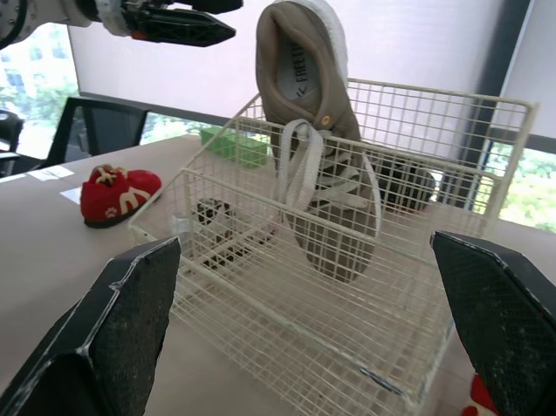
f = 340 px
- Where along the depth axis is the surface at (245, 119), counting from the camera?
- Approximately 314mm.
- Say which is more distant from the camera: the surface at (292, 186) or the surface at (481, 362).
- The surface at (292, 186).
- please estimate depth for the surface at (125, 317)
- Approximately 67mm.
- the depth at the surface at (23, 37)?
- Approximately 262mm.
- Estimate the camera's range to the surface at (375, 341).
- Approximately 318mm.
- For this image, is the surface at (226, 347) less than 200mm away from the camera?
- No.
